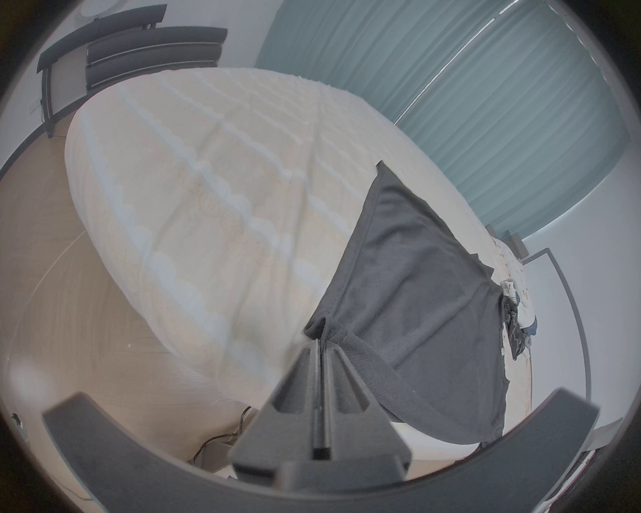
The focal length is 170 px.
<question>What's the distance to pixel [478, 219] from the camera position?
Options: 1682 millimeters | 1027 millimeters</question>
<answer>1027 millimeters</answer>
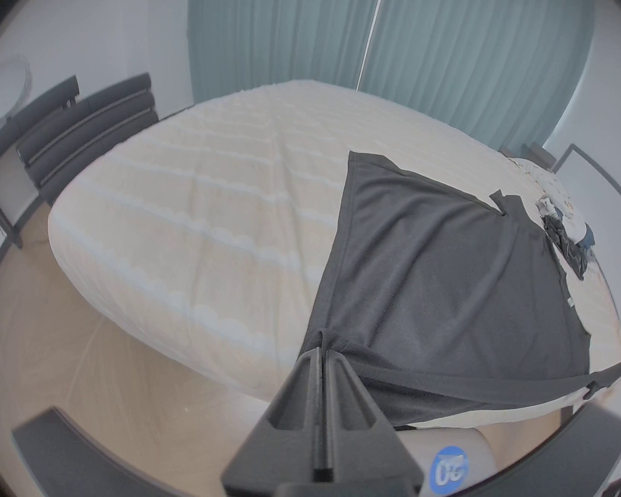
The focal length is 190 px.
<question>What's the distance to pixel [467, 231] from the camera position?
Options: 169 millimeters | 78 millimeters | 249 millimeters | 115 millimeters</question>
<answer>249 millimeters</answer>
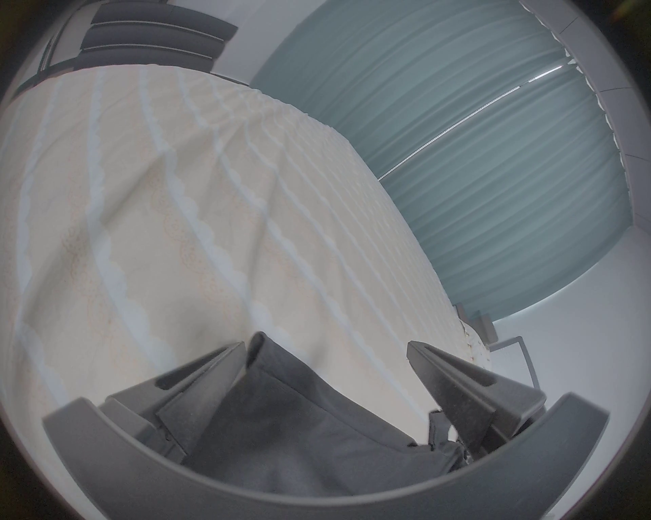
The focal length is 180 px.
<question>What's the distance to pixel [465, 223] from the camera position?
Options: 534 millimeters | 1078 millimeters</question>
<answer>1078 millimeters</answer>
